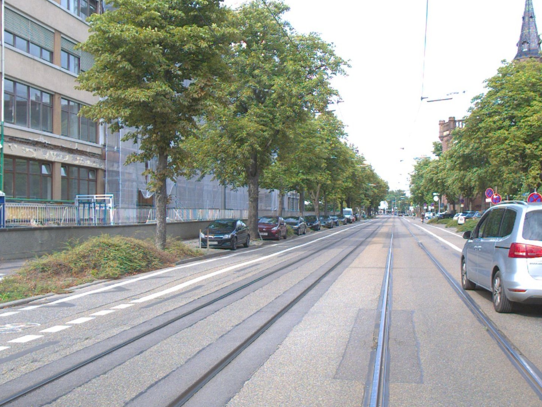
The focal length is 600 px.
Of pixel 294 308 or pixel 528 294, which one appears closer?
pixel 528 294

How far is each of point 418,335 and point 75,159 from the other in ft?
121

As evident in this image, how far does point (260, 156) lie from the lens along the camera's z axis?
113ft

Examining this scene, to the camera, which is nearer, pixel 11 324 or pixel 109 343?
pixel 109 343

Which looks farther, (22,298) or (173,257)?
(173,257)

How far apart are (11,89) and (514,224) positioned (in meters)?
33.9

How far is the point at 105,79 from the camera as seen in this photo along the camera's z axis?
19.5 metres

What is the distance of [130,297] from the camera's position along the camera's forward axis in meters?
12.0

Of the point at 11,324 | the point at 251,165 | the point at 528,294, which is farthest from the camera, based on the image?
the point at 251,165

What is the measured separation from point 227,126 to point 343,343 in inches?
963

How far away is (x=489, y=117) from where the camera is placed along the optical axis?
38.9m

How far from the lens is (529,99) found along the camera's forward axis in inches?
1446

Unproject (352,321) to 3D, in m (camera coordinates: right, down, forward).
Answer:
(1.15, 1.58, 8.47)

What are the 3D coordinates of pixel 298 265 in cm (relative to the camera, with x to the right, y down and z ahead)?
(83, 179, 1826)

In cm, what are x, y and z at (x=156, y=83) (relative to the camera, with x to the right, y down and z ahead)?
(-367, -368, 1943)

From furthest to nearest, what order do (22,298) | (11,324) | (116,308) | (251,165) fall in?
(251,165) > (22,298) > (116,308) > (11,324)

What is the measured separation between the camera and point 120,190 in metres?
44.0

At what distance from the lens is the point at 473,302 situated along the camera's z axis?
34.8ft

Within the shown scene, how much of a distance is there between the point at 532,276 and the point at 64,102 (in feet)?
126

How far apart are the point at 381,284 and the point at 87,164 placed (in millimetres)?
33429

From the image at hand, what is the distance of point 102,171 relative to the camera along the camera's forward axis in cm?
4470

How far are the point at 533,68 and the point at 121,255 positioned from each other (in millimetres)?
30248

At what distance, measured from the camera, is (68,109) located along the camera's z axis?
40480mm
